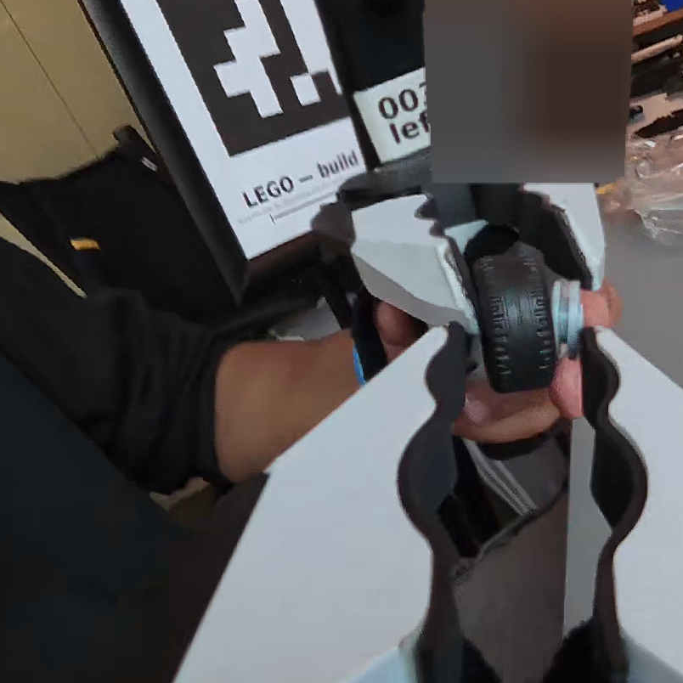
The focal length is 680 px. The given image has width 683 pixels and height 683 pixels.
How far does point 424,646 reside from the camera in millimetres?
69

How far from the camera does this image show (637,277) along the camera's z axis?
444 mm

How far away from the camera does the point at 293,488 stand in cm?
9.5

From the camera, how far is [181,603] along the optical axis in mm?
81
